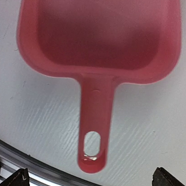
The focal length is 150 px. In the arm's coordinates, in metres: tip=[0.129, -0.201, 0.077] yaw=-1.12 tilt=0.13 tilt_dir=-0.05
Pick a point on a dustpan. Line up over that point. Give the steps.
Dustpan: pixel (100, 34)
Where the gripper would land: (88, 151)
Gap right in the image ≈ 0.012 m
Gap up in the image ≈ 0.094 m
Image right, in the arm's axes = (cos(yaw), sin(yaw)) = (cos(-1.12), sin(-1.12)) = (0.436, -0.900)
Image up, in the arm's axes = (-sin(yaw), cos(yaw)) = (0.900, 0.436)
Move = gap right · image right + gap up · image up = 0.012 · (0.436, -0.900) + 0.094 · (0.900, 0.436) = (0.090, 0.030) m
Target = tip + move = (0.129, -0.201) + (0.090, 0.030) = (0.219, -0.171) m
Distance to move = √(0.090² + 0.030²) = 0.095 m
Lined up already (within 0.02 m)? 0.095 ≥ 0.02, so no
